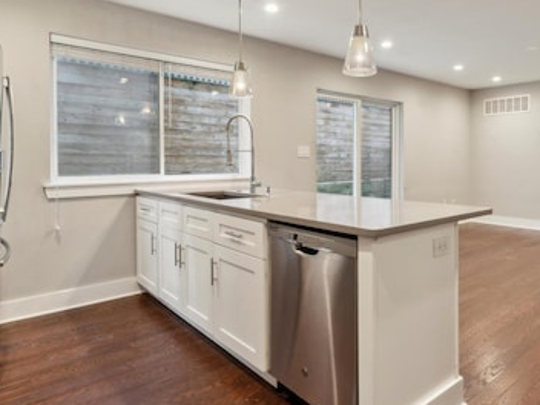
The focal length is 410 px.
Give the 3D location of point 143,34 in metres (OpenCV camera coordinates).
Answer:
(-1.08, -1.48, 3.65)

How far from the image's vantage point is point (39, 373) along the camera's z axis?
2.53m

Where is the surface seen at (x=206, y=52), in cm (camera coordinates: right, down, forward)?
(-59, -146, 398)

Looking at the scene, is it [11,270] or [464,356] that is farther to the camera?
[11,270]

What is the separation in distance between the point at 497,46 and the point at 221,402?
458 centimetres

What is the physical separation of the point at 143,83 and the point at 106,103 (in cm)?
37

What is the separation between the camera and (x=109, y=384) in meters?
2.37

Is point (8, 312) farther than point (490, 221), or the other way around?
point (490, 221)

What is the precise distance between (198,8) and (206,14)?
0.46 feet

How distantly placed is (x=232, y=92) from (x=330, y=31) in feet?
5.33

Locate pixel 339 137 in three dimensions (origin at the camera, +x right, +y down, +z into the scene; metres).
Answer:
(0.98, -0.91, 5.49)

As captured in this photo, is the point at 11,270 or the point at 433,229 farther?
the point at 11,270

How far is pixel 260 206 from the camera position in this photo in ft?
7.54

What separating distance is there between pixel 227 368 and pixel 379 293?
1.23 meters

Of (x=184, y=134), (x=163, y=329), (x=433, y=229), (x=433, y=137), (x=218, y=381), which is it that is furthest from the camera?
(x=433, y=137)

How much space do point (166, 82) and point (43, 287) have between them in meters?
1.97

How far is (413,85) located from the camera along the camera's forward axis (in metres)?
6.10

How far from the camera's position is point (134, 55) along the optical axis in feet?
12.1

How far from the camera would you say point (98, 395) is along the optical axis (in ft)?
7.47

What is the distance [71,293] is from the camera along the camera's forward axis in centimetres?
352

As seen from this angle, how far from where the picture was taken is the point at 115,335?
117 inches

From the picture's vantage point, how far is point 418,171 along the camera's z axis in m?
6.32

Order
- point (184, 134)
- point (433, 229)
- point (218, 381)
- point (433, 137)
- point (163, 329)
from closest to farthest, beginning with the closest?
1. point (433, 229)
2. point (218, 381)
3. point (163, 329)
4. point (184, 134)
5. point (433, 137)
